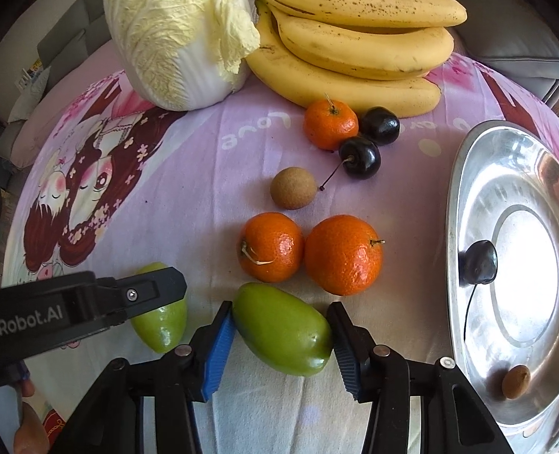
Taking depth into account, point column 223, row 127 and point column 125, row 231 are 11.4cm apart.
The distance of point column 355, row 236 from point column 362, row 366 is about 5.6cm.
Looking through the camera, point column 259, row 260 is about 10.9cm away.
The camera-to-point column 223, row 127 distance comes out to 16.9cm.
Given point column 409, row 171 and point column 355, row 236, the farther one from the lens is point column 409, row 171.
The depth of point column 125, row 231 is 15.7cm.
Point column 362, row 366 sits 6.6cm from the camera.
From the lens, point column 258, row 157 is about 15.4cm away.
